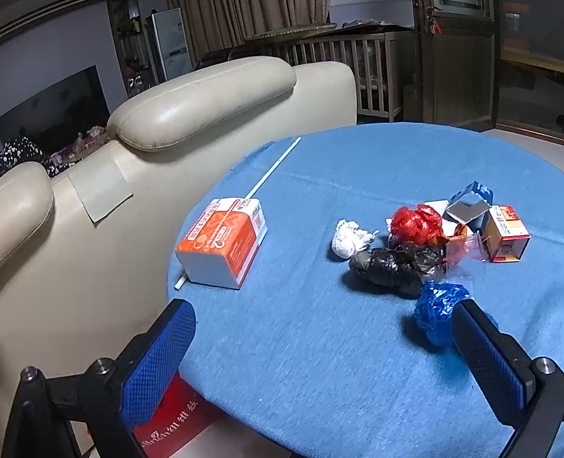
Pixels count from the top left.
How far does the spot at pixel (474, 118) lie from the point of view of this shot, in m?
about 1.880m
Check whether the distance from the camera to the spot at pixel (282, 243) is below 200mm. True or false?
false
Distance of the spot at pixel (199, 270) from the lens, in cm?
about 42.3cm
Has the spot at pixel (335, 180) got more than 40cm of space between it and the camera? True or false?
true
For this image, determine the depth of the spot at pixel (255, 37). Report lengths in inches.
about 86.3in
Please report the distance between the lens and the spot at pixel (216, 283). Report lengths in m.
about 0.430m
